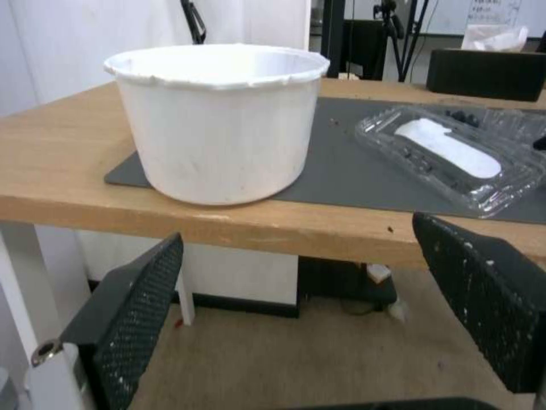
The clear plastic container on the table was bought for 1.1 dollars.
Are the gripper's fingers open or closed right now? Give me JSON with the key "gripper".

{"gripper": "open"}

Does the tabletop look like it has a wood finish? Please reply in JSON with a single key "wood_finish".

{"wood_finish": "yes"}

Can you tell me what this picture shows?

A gripper with two black textured fingers faces a wooden table holding a white tub and a clear plastic container on a dark grey mat.

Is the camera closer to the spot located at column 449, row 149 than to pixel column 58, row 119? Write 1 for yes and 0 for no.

1

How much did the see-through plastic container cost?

1.1 dollars

